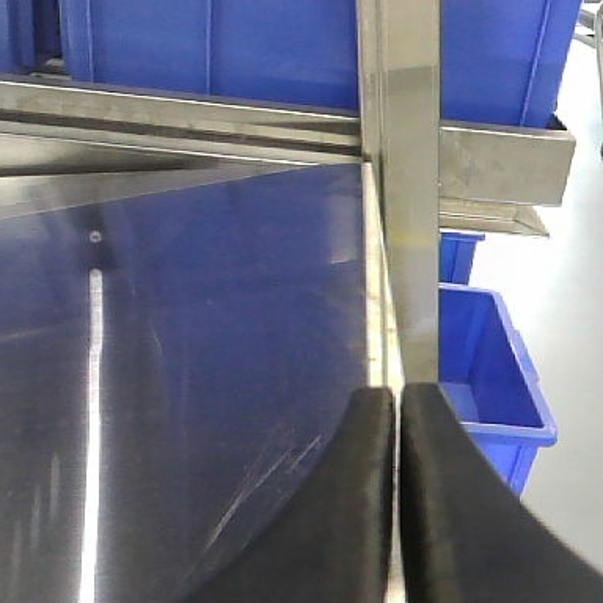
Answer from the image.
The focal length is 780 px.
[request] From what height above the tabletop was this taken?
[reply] It's 8.6 inches up.
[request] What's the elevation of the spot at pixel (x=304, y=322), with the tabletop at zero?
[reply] Its height is 0.0 inches.
